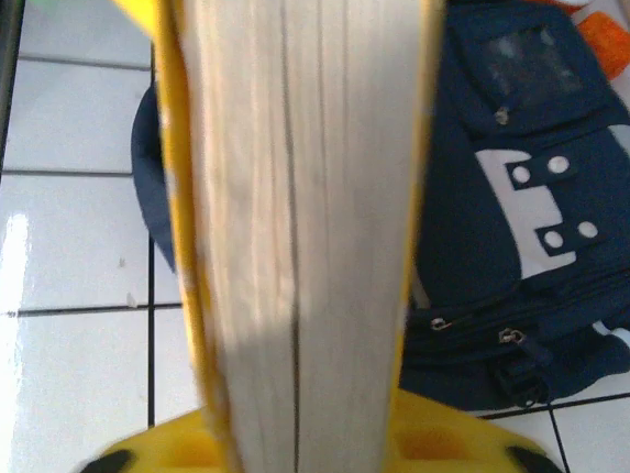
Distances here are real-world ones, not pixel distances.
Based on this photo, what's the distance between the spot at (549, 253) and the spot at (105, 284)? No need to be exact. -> roughly 33 centimetres
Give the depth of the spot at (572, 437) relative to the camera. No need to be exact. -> roughly 34 centimetres
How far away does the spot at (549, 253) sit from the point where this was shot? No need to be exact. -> roughly 34 centimetres
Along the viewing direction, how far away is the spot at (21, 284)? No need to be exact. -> roughly 27 centimetres
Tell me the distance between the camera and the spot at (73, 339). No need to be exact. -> roughly 27 centimetres
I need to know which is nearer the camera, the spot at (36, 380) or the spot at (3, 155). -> the spot at (36, 380)
